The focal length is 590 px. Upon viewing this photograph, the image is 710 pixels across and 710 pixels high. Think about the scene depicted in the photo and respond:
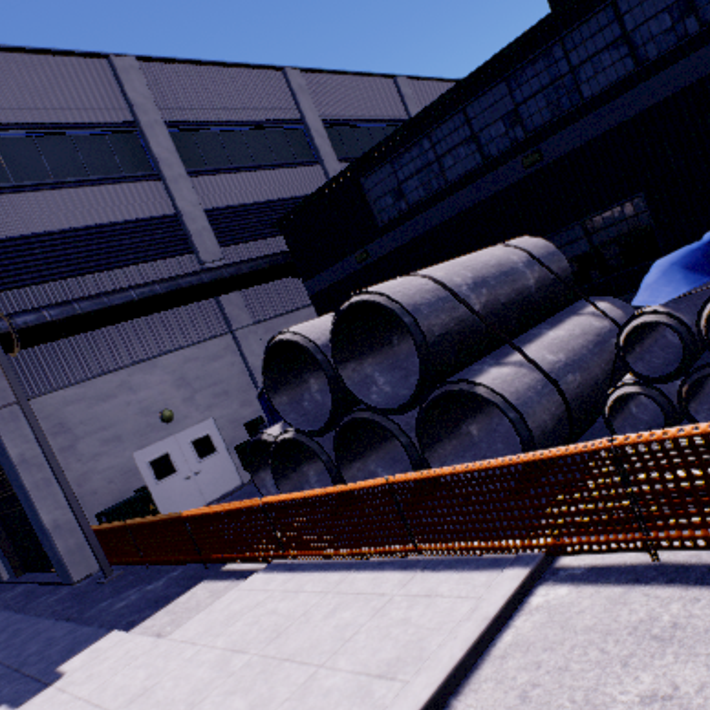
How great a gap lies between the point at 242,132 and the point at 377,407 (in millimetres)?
18324

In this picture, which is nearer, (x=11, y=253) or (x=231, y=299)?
(x=11, y=253)

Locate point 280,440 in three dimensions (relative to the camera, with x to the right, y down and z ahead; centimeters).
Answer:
(-145, 173, 1162)

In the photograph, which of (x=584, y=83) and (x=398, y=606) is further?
(x=584, y=83)

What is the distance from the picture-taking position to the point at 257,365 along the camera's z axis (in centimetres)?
2139

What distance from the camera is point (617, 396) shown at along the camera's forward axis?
328 inches

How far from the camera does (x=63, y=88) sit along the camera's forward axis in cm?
1975

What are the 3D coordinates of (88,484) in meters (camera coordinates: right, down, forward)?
(-7.53, 3.73, 16.76)

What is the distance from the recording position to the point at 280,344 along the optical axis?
11.2m

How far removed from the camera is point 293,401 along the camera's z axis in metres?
11.7

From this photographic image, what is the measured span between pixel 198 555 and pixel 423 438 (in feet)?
18.7

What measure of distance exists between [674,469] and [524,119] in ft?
36.8

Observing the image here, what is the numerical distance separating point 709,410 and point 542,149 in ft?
26.5

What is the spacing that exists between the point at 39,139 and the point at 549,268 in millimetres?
16010

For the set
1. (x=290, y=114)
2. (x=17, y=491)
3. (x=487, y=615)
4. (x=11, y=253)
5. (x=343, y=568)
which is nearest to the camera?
(x=487, y=615)

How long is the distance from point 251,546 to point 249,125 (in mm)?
19214

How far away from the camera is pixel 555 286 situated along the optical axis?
1187 centimetres

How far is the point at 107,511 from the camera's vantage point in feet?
50.8

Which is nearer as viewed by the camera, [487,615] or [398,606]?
[487,615]

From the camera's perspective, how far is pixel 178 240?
2095 centimetres

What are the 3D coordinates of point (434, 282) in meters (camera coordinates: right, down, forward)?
(1.32, -1.14, 9.61)

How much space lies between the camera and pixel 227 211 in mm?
22712

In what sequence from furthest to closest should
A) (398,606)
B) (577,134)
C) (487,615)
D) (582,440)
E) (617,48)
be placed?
(577,134) → (617,48) → (582,440) → (398,606) → (487,615)
